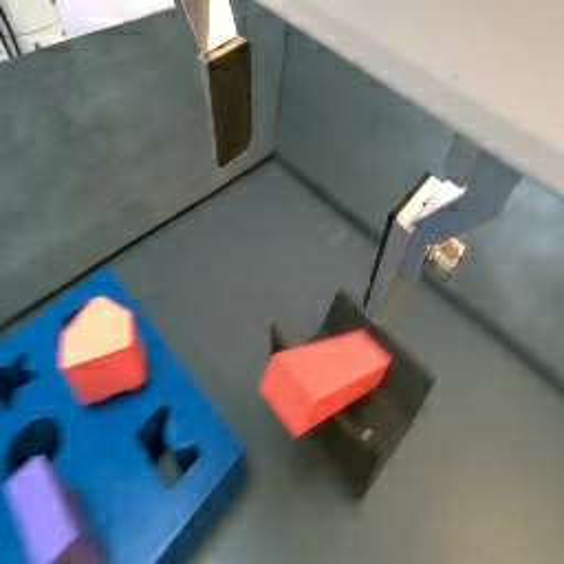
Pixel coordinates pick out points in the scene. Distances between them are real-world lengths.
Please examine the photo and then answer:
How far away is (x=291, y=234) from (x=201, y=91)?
21.8 centimetres

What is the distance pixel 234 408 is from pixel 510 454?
0.877ft

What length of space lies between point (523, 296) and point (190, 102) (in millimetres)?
476

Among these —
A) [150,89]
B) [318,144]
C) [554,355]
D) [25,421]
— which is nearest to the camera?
[25,421]

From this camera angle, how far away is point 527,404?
0.35 m

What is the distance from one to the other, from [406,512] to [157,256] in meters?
0.37

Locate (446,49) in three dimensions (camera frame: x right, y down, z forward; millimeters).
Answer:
(31, -32, 62)

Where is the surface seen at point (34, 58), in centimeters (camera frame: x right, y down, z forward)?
(-29.5, -20.8, 41.9)

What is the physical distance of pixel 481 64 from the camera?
59mm

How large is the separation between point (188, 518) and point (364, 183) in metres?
0.39

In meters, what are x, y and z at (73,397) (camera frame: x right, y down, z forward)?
(-0.176, 0.074, 0.299)

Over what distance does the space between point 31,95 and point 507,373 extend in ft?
1.98

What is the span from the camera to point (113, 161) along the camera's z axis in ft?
1.51

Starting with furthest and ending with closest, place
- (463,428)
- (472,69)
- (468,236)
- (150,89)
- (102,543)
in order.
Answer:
1. (150,89)
2. (468,236)
3. (463,428)
4. (102,543)
5. (472,69)

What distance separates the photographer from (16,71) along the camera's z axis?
409mm

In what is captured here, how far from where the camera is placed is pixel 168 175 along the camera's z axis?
49.6 cm

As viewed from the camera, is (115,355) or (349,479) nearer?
(115,355)

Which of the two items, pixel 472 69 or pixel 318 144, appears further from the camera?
pixel 318 144

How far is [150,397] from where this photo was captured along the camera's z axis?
0.30 m

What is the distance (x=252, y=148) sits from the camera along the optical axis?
0.57 metres

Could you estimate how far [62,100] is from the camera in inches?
17.01

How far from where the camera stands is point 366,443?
263mm

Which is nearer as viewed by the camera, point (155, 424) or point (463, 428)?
point (155, 424)
